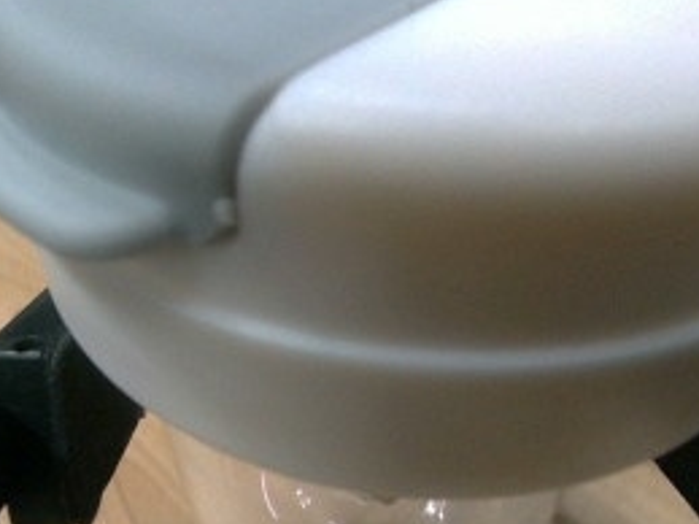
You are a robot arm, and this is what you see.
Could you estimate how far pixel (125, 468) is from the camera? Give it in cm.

approximately 18.3 centimetres

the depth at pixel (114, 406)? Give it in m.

approximately 0.081 metres

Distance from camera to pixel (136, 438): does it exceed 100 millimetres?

yes

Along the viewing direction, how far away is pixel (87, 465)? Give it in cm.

approximately 7.4 centimetres

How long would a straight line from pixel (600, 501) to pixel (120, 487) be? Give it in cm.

approximately 14.3 centimetres

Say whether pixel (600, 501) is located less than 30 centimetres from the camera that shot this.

yes

